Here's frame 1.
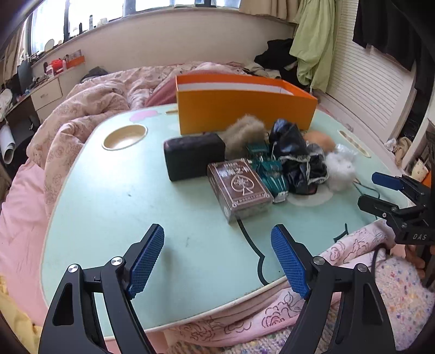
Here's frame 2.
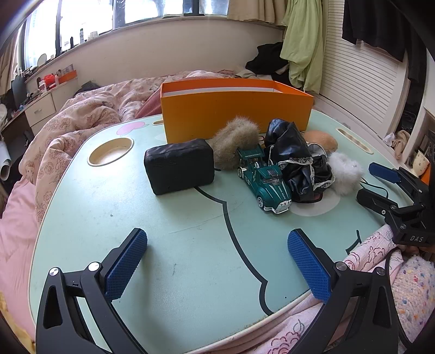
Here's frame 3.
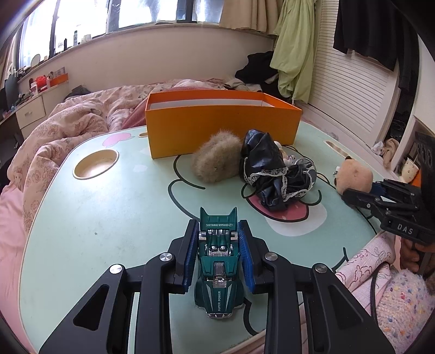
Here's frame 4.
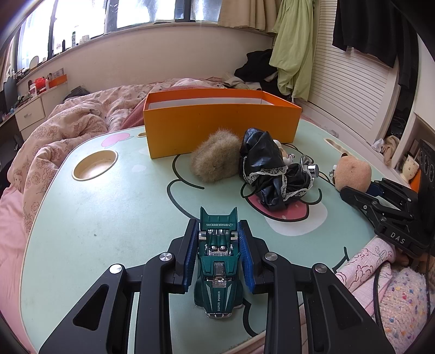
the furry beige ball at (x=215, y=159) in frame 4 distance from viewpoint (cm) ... 15.5
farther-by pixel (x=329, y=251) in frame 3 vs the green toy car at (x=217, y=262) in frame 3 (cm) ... 2.3
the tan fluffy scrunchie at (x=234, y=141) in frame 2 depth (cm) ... 15.5
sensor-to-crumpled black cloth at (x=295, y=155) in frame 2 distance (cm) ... 13.0
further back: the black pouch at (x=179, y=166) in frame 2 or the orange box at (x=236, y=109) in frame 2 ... orange box
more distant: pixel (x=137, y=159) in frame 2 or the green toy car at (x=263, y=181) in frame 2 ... pixel (x=137, y=159) in frame 2
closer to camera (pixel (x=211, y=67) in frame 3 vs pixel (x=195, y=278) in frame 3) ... pixel (x=195, y=278) in frame 3
